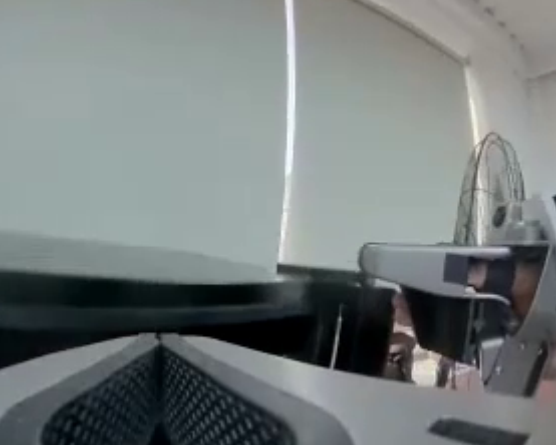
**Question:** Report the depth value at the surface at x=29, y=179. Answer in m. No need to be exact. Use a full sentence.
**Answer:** Along the camera's viewing axis, the surface at x=29, y=179 is 0.9 metres out.

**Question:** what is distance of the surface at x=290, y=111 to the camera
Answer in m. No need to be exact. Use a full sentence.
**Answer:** The camera is separated from the surface at x=290, y=111 by 1.4 metres.

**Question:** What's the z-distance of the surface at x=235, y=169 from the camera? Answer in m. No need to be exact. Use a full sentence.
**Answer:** From where the picture was taken, the surface at x=235, y=169 is about 1.3 metres away.

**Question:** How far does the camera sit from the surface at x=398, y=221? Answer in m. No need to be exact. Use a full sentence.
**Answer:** The surface at x=398, y=221 lies at roughly 1.9 metres from the camera.

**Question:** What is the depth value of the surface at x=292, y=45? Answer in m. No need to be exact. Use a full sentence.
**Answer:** The surface at x=292, y=45 appears at a camera distance of 1.5 metres.

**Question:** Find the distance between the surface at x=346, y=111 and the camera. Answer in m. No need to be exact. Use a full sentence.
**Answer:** The surface at x=346, y=111 appears at a camera distance of 1.6 metres.

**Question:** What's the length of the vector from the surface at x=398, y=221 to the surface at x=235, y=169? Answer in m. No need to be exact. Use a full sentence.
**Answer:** The actual distance between the surface at x=398, y=221 and the surface at x=235, y=169 is close to 1.1 metres.

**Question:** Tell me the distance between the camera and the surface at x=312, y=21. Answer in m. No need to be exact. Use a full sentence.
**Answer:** From the lens, the surface at x=312, y=21 is about 1.5 metres away.

